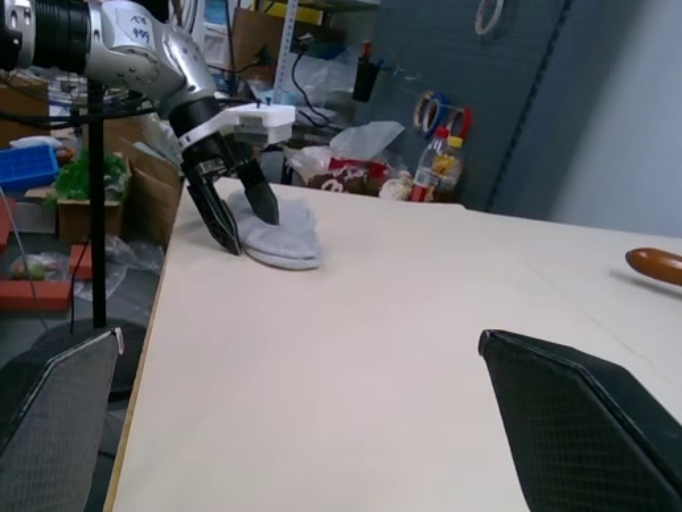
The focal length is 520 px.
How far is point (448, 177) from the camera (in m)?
1.161
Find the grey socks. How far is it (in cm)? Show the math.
Position in the image: (280, 236)
Edge pixels: (238, 227), (317, 234)
Apparent size = √((317 − 238)² + (234 − 227)²) = 79 px
Physical size ≈ 7.8 cm
Distance = focal length × physical size ÷ apparent size = 520 × 7.8 ÷ 79 = 51.3 cm
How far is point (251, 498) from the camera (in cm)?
23.4
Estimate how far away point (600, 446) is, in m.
0.068
